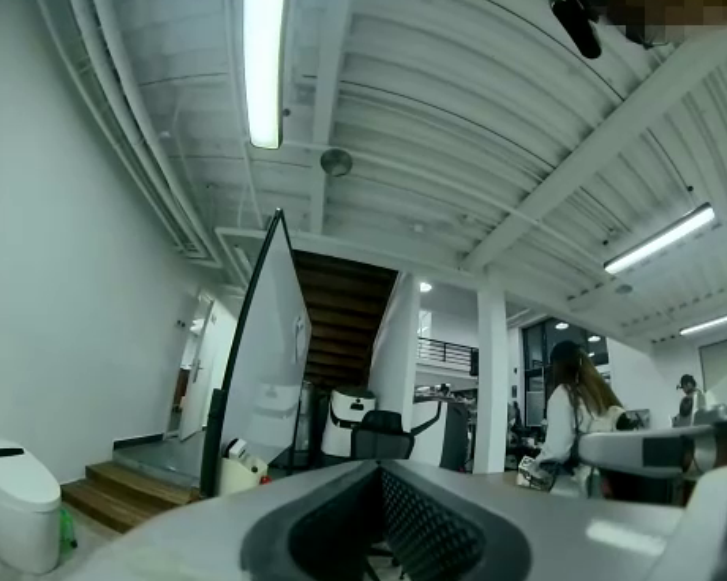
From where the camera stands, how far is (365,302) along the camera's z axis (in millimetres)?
3126

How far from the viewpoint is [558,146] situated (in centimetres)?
130.5

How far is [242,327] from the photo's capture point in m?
0.56

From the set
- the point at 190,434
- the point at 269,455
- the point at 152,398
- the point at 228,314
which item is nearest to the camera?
the point at 269,455

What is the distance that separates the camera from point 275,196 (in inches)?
86.00

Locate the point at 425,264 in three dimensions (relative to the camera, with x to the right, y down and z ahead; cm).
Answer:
(63.1, -27.4, 240.9)

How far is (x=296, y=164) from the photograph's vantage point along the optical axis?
186.8cm

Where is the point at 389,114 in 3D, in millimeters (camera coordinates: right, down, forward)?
(163, -1165, 1438)

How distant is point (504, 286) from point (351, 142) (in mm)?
2179

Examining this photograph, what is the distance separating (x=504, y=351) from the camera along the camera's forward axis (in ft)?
7.19

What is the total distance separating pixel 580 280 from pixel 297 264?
138.31 inches

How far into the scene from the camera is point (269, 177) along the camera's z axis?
6.517ft

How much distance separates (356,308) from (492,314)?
1.63 m

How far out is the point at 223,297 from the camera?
3660 millimetres

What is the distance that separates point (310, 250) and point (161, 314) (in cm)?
185.2

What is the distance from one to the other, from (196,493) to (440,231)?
3.12 metres

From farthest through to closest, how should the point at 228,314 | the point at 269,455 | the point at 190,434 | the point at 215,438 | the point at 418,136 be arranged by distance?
the point at 228,314
the point at 190,434
the point at 418,136
the point at 269,455
the point at 215,438

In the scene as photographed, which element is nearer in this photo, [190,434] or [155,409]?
[155,409]

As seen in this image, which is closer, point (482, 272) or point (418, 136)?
point (418, 136)

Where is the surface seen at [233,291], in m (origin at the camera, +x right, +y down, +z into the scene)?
(-2.139, -0.040, 3.687)

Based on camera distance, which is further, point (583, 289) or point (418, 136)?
point (583, 289)

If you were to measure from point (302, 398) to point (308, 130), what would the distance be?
2.58 meters

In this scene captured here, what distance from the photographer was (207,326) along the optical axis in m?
3.17
